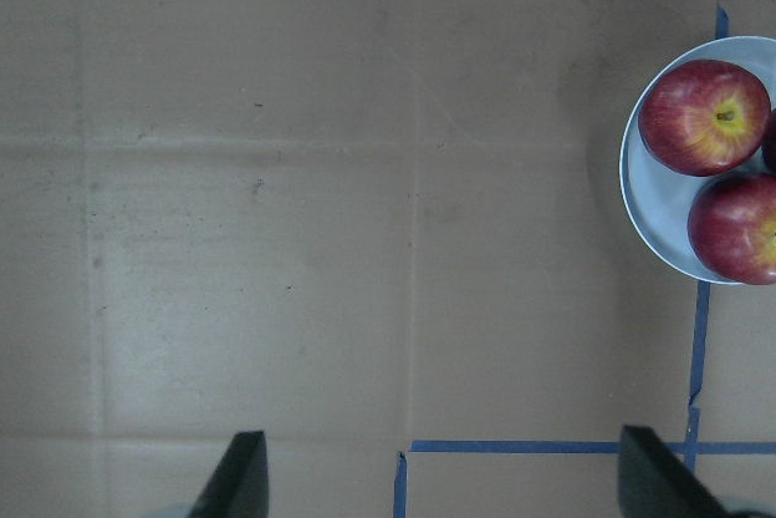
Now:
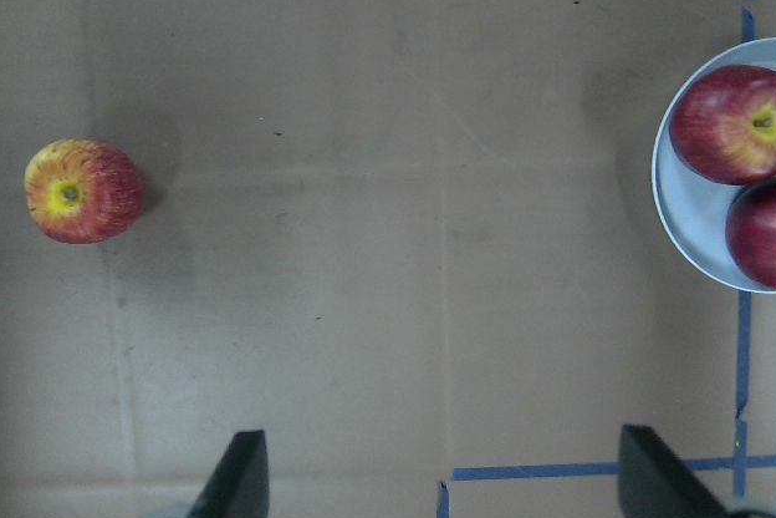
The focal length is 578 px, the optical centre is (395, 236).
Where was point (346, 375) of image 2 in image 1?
[314, 344]
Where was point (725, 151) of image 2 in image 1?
[687, 141]
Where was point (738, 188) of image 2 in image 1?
[701, 180]
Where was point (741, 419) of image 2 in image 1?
[694, 405]
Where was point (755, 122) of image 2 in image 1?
[718, 115]
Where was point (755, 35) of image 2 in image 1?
[728, 33]
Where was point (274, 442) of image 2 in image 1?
[240, 407]
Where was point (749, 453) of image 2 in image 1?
[700, 439]
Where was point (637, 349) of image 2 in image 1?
[598, 333]
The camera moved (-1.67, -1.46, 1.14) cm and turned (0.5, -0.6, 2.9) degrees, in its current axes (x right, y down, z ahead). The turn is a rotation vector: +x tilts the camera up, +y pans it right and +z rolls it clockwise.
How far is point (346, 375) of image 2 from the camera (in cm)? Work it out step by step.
Match in image 1: (314, 344)
Lens distortion: small
Without the rotation = (314, 344) rotated by (-0.5, 0.6, -2.9) degrees = (326, 353)
Shift in y = 353 - 375 = -22 px
Pixels from centre = 353 - 236 = 117 px
Depth = (focal length * move down - pixels from centre * move ahead) / shift = (578 * (-1.46) - 117 * 1.14) / (-22) = (-843.88 - 133.38) / (-22) = -977.26 / (-22) = 44.4 cm
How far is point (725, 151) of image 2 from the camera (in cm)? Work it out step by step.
Match in image 1: (687, 141)
Lens distortion: small
Without the rotation = (687, 141) rotated by (-0.5, 0.6, -2.9) degrees = (689, 131)
Shift in x = 689 - 725 = -36 px
Pixels from centre = 689 - 395 = 294 px
Depth = (focal length * move right - pixels from centre * move ahead) / shift = (578 * (-1.67) - 294 * 1.14) / (-36) = (-965.26 - 335.16) / (-36) = -1300.42 / (-36) = 36.1 cm
